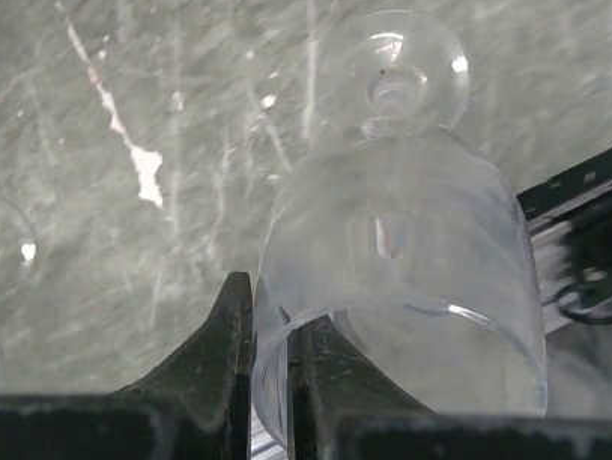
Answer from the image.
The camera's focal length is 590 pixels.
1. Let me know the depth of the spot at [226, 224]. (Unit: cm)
36.4 cm.
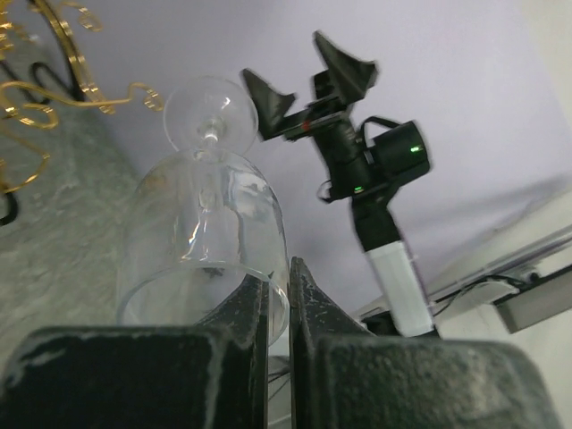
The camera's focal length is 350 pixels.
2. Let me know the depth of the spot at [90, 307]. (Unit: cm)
53.9 cm.
